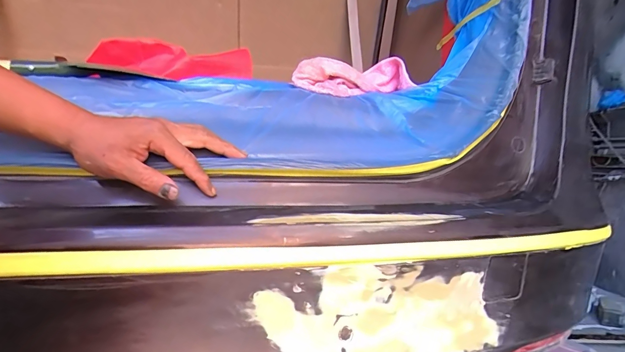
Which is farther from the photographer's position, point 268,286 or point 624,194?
point 624,194

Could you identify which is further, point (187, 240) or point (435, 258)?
point (435, 258)

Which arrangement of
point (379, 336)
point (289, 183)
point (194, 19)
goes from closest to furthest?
point (379, 336), point (289, 183), point (194, 19)

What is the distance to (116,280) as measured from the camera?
1.118 feet

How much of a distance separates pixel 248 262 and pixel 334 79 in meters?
0.44

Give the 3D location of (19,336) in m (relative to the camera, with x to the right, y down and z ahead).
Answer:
(-0.276, 0.151, 0.330)

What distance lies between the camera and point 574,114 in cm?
60.9

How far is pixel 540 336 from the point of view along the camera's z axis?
19.57 inches

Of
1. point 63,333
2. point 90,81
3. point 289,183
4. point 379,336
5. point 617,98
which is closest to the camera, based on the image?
point 63,333

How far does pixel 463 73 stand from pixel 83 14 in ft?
3.40

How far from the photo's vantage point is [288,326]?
1.266ft

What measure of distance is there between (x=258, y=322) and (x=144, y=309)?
0.12 metres

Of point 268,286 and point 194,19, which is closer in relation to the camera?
point 268,286

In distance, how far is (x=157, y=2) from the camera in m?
1.08

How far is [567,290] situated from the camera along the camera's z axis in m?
0.53

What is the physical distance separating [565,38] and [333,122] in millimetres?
414

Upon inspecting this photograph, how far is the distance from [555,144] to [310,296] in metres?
0.48

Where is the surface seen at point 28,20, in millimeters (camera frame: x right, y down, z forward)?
(-795, -437, 981)

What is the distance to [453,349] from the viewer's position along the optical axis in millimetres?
444

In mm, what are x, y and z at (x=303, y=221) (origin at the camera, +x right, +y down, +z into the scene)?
(-10, 51, 392)

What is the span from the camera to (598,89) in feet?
5.31

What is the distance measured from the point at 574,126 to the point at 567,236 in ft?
0.71

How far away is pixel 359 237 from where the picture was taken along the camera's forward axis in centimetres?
39.5
